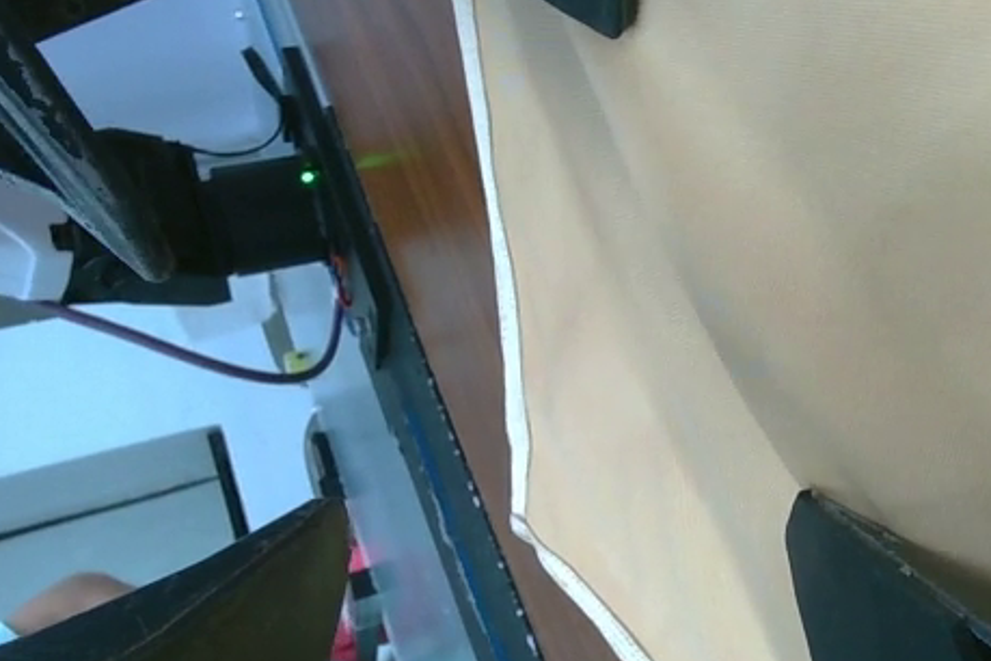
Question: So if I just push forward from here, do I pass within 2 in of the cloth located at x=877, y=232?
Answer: no

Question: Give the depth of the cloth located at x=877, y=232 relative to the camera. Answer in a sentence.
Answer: It's roughly 4.6 in from the lens.

